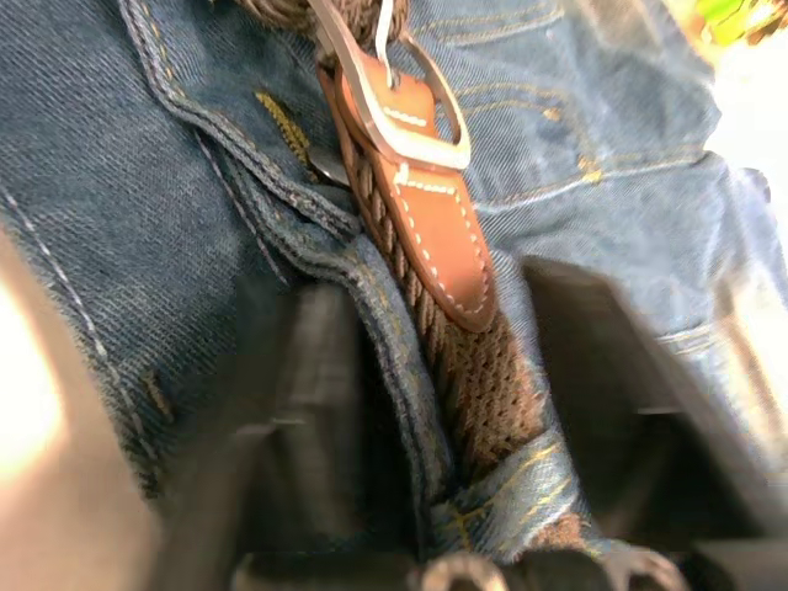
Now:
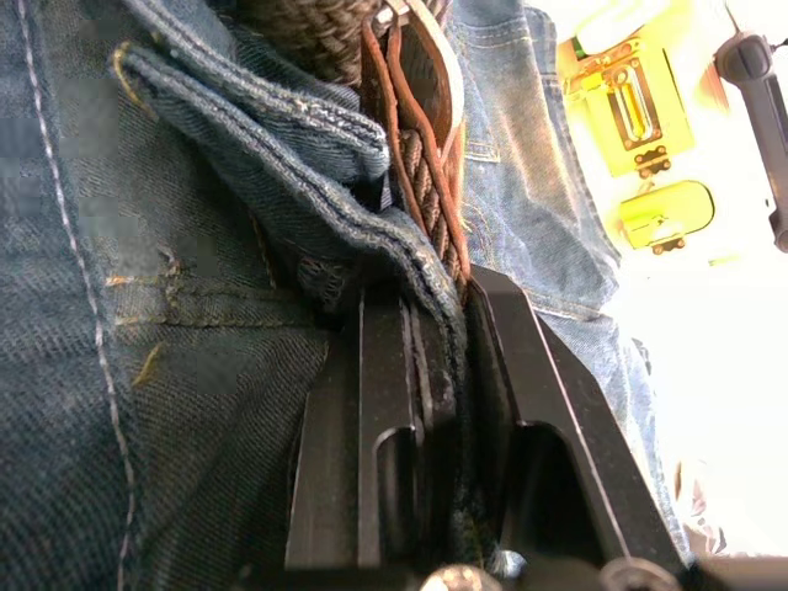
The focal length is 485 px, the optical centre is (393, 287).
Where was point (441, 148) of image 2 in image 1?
moved
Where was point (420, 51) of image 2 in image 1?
moved
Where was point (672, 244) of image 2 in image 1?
[774, 26]
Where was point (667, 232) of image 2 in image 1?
[765, 12]
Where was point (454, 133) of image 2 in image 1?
moved
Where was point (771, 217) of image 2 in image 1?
out of view
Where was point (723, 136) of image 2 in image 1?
out of view
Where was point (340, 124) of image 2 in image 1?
moved
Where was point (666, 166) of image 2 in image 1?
out of view
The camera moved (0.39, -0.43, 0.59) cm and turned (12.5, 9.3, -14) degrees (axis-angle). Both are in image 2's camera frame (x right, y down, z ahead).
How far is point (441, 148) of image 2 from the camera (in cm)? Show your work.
Same point in image 1: it moved, so can't triangulate
Depth ≈ 8.1 cm
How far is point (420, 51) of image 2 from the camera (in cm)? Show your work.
Same point in image 1: it moved, so can't triangulate
Depth ≈ 8.4 cm
